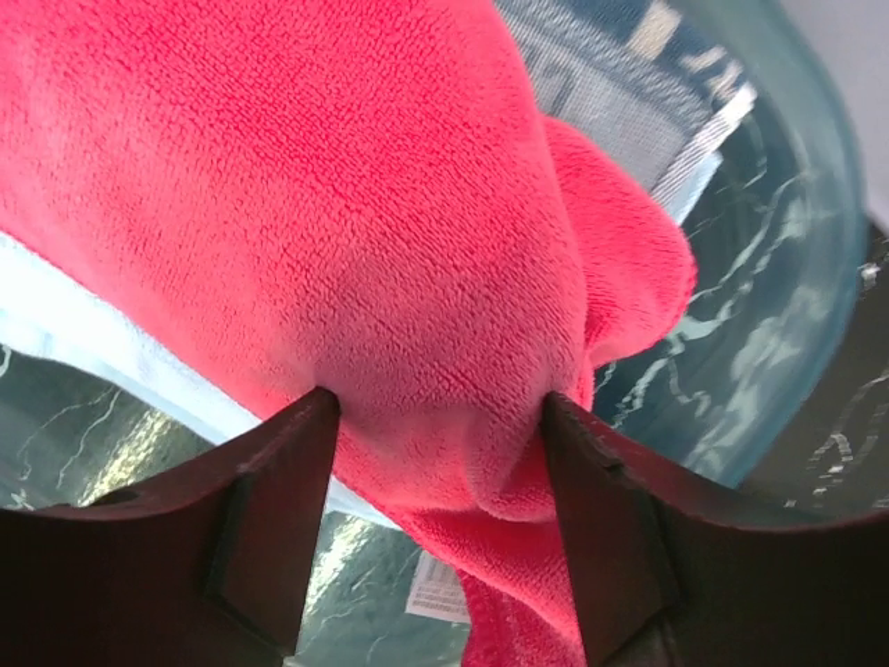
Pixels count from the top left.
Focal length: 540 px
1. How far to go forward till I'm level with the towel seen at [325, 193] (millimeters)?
Approximately 20 mm.
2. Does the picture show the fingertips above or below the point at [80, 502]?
Above.
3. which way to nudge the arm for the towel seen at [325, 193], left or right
Left.
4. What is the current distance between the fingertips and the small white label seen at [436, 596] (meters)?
Approximately 0.129 m.
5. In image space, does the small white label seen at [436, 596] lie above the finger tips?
No.
